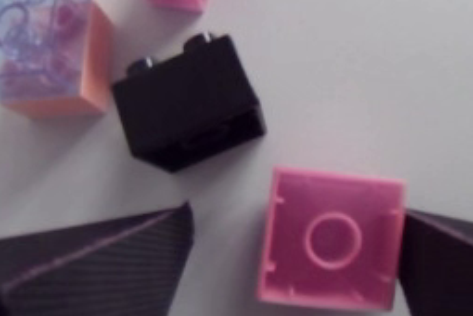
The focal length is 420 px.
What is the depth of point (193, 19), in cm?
13.2
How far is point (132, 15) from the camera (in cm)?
13.3
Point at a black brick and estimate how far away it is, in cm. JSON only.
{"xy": [191, 99], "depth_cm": 9.3}
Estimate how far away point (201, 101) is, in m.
0.09
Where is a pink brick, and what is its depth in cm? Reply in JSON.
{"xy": [334, 235], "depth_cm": 9.4}
